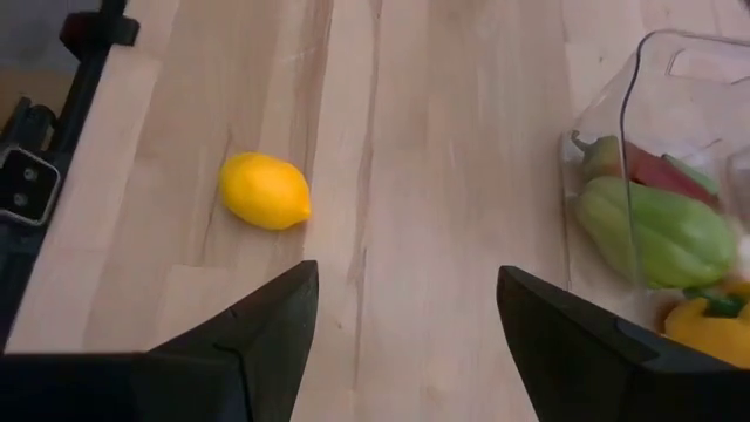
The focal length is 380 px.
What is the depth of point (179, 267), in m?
0.275
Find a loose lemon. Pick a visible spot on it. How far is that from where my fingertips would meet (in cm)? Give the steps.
Where the fingertips would meet: at (413, 278), depth ≈ 10.9 cm
Loose lemon: at (266, 191), depth ≈ 25.3 cm
Forward = object depth − fingertip depth = 25.3 − 10.9 = 14.4 cm
Right of the fingertips ≈ -8.4 cm
Down from the fingertips ≈ -3.3 cm
Straight-line distance = √(forward² + right² + down²) = √(14.4² + (-8.4)² + (-3.3)²) = 17.0 cm
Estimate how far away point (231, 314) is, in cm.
7.1
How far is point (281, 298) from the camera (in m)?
0.079
